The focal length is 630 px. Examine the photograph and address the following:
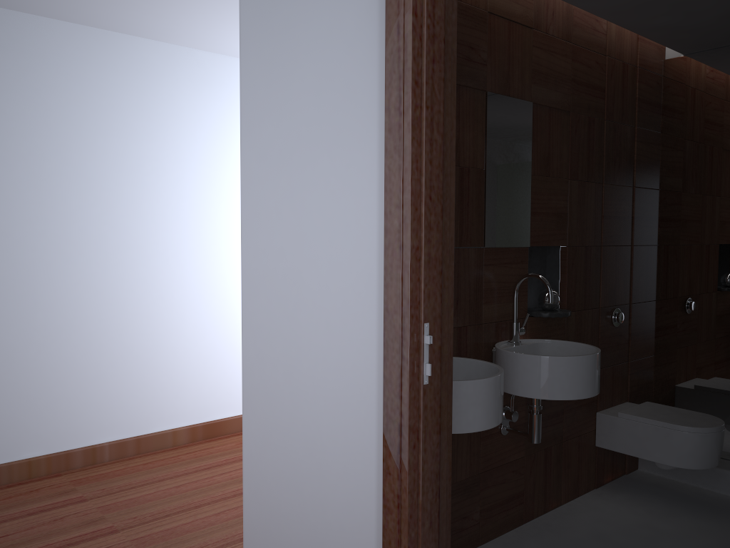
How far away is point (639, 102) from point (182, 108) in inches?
104

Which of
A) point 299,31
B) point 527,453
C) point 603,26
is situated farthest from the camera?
point 603,26

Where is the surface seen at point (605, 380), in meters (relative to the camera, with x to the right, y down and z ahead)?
(1.26, 0.56, 3.32)

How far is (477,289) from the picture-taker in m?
2.60

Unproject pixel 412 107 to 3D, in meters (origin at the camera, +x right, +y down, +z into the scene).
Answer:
(0.10, -0.36, 1.35)

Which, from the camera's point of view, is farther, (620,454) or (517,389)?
(620,454)

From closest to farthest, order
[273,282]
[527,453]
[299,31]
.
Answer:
1. [299,31]
2. [273,282]
3. [527,453]

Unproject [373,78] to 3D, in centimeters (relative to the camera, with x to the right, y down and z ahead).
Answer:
(2, -47, 151)

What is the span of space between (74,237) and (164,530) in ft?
5.51

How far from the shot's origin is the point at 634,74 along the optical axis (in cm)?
336

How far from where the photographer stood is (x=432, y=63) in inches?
54.0

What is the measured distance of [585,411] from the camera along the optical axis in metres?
3.21

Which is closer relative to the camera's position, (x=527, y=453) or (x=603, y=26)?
(x=527, y=453)

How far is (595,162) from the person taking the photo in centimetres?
316

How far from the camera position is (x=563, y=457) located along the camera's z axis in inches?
122

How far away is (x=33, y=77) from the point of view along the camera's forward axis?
334 cm

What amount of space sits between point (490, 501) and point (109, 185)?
2658mm

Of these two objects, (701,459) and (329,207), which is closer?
(329,207)

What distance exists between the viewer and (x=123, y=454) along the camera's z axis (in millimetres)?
3727

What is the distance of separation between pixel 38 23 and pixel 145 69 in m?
0.59

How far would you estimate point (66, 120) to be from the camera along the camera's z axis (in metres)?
3.46

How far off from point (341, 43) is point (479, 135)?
43.2 inches

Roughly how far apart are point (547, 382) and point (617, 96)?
1.70 meters
